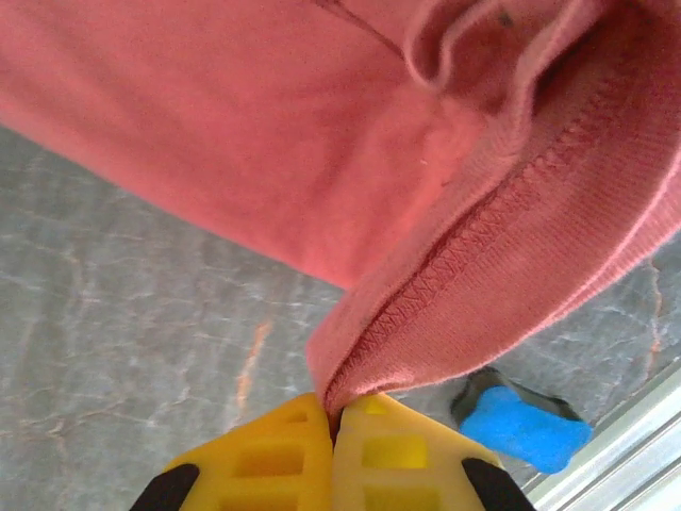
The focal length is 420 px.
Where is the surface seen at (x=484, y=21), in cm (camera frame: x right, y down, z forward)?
(5.7, -9.0, 15.9)

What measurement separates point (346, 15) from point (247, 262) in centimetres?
11.5

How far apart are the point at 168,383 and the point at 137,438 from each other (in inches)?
1.61

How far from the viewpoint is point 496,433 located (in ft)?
0.71

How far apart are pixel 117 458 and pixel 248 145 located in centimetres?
19.0

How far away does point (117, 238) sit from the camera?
19.3cm

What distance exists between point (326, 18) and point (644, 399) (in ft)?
0.87

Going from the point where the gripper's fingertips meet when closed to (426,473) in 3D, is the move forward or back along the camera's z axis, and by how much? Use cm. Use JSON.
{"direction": "back", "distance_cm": 3.4}

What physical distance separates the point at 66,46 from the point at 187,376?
159 millimetres

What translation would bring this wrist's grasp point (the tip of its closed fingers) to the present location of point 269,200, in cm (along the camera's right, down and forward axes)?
(-3.1, -6.0, 9.7)

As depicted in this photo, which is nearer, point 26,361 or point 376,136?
point 376,136

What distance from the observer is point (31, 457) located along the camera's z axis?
9.06 inches

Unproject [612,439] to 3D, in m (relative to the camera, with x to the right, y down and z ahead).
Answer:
(0.166, 0.109, 0.248)

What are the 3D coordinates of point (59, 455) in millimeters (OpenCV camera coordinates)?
(-154, 110, 231)

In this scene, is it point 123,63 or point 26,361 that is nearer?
point 123,63

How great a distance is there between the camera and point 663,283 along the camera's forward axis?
0.22 meters

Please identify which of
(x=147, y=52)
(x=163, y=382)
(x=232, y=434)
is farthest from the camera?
(x=163, y=382)

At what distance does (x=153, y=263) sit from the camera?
198mm

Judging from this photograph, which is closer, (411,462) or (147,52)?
(411,462)

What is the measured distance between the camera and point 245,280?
203 millimetres

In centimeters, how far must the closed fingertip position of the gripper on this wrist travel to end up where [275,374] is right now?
13.5

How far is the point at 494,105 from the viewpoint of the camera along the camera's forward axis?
0.17 m

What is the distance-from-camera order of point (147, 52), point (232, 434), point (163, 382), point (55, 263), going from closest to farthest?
point (232, 434) < point (147, 52) < point (55, 263) < point (163, 382)

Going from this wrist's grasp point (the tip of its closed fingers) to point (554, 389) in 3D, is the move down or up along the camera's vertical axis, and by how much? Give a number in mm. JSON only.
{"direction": "down", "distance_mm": 40}

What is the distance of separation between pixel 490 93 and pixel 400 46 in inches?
1.61

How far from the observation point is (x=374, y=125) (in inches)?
7.11

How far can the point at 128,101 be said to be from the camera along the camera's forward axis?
174 mm
